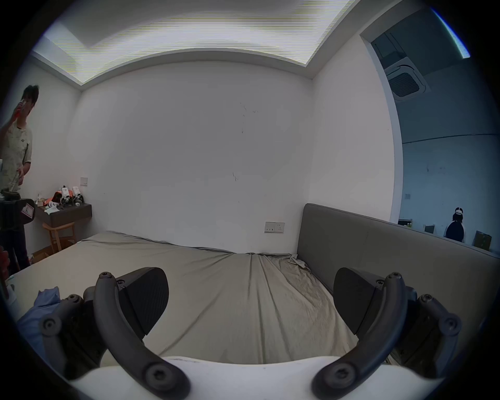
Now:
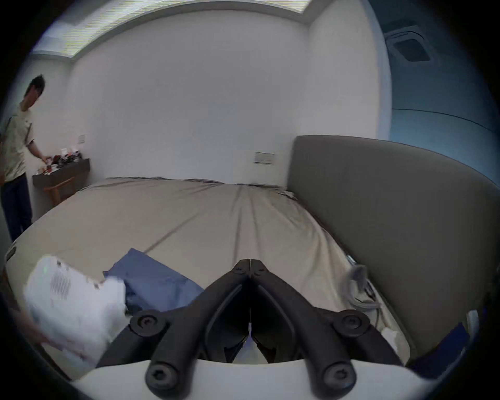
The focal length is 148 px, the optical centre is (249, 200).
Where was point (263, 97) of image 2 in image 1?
[274, 164]
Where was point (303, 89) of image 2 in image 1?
[311, 152]
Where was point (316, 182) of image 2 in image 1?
[331, 260]
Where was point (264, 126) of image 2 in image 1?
[274, 194]
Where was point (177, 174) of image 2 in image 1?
[185, 241]
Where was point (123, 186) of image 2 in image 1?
[128, 247]
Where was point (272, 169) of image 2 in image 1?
[282, 237]
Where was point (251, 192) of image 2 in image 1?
[263, 265]
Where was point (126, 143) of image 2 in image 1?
[132, 200]
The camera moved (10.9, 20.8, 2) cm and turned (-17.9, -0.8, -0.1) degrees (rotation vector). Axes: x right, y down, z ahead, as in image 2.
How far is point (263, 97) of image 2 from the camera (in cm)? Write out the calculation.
Same point in image 1: (274, 164)
Lens distortion: too large to triangulate
Estimated depth ≈ 108.2 cm
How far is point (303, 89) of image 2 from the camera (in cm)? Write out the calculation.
Same point in image 1: (311, 152)
Lens distortion: too large to triangulate
Estimated depth ≈ 108.4 cm
